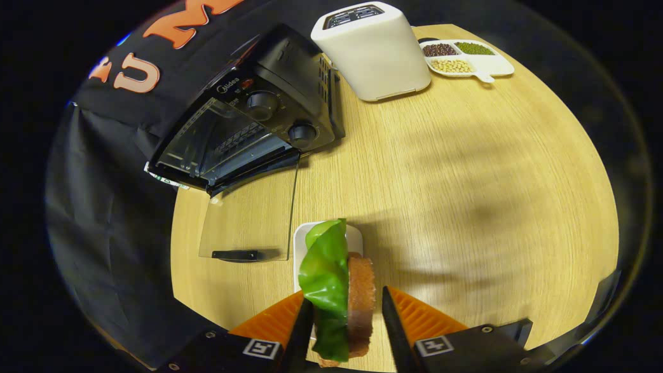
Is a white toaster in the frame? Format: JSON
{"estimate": true}
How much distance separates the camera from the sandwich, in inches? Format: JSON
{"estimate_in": 4}
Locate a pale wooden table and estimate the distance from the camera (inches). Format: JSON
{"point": [472, 180], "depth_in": 8}
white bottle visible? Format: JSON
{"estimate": false}
